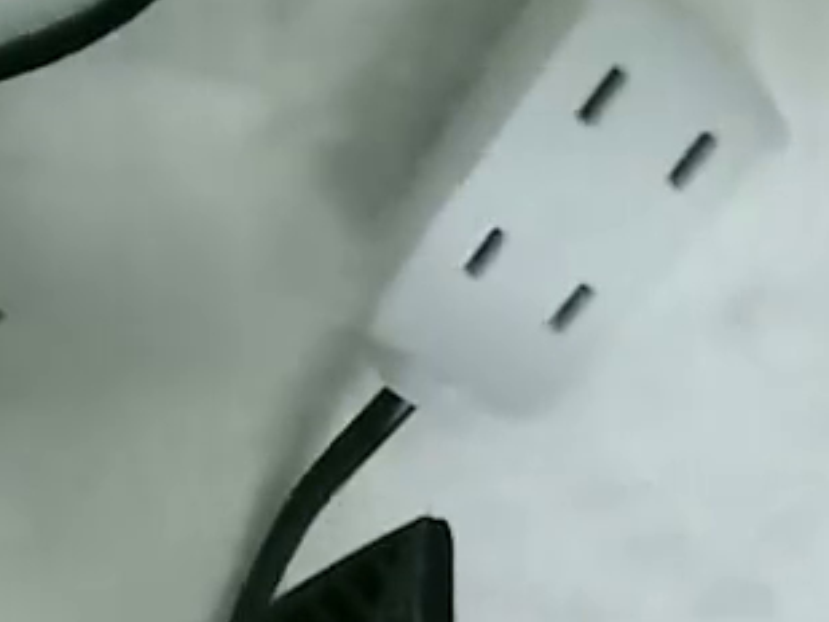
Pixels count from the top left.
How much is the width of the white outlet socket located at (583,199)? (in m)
0.032 m
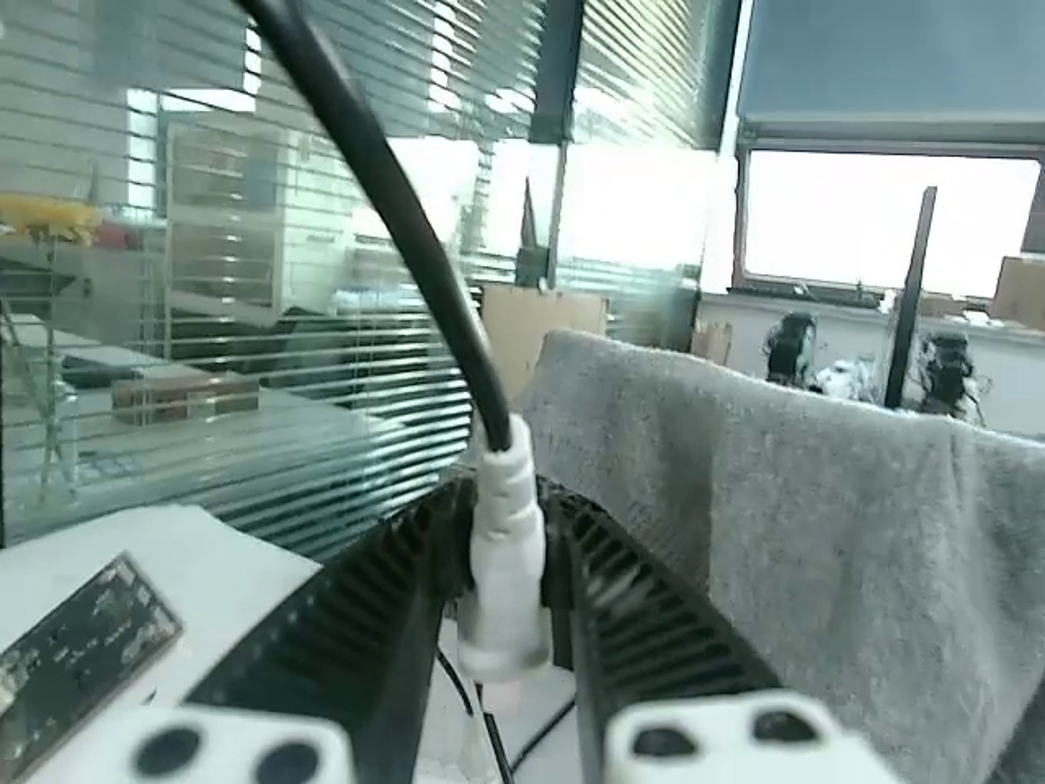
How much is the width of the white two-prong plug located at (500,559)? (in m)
0.012 m
